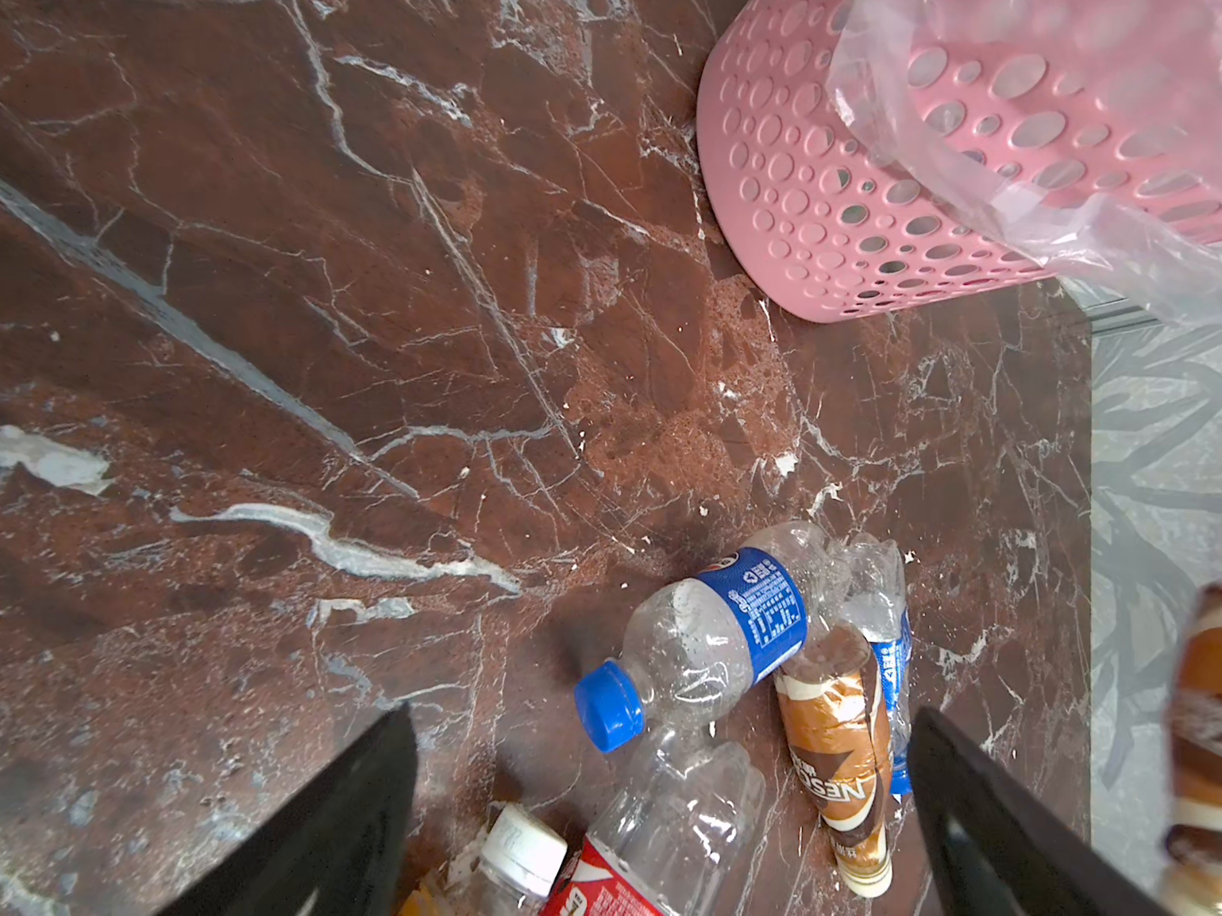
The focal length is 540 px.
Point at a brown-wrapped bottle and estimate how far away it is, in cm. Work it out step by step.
Position in the image: (833, 738)
Edges: (797, 774), (890, 753)
Apparent size = √((890 − 797)² + (774 − 753)²) = 95 px
True size ≈ 5.2 cm
Depth = focal length × true size ÷ apparent size = 540 × 5.2 ÷ 95 = 29.6 cm
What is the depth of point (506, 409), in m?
0.250
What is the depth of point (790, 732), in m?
0.305
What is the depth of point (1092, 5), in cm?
15.3
